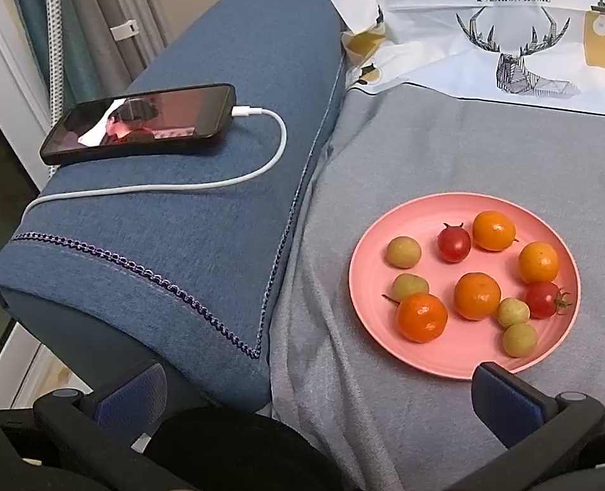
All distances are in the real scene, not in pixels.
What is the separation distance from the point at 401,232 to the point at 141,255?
24.4 cm

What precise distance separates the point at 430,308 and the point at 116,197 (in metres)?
0.242

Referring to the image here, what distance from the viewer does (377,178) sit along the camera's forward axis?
1.602 feet

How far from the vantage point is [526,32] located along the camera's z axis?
0.614 m

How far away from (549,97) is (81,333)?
61.5cm

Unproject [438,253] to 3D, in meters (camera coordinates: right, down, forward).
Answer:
(0.123, 0.007, 0.414)

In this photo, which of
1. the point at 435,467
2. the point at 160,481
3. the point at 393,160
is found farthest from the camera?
the point at 393,160

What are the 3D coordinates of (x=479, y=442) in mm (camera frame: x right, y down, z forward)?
(127, 143, 302)

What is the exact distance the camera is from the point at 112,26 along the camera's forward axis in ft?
2.507

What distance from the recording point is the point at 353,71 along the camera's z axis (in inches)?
26.62

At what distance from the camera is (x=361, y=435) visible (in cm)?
31.1

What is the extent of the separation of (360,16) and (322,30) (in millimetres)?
89

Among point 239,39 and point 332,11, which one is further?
point 332,11

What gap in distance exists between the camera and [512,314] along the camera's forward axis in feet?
1.106

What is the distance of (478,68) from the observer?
0.621 m

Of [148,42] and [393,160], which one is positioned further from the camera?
[148,42]

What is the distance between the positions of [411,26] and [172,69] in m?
0.428

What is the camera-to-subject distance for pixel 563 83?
573mm

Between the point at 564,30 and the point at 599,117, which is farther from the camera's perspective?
the point at 564,30

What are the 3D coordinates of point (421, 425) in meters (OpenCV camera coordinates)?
(0.086, 0.131, 0.317)

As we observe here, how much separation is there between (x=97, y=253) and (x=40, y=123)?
2.960ft

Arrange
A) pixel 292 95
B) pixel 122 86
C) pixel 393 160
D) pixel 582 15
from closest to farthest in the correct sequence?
pixel 292 95
pixel 393 160
pixel 582 15
pixel 122 86

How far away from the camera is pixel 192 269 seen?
0.292m
